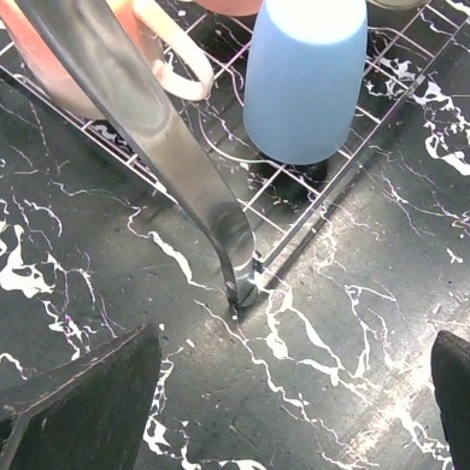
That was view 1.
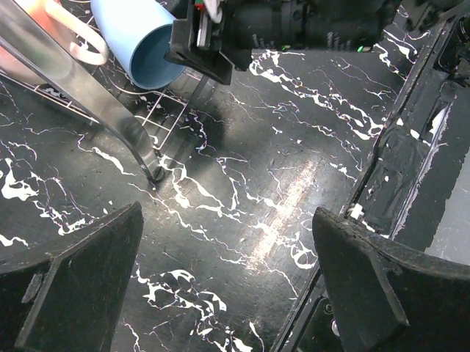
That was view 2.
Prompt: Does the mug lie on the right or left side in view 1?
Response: Left

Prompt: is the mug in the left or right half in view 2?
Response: Left

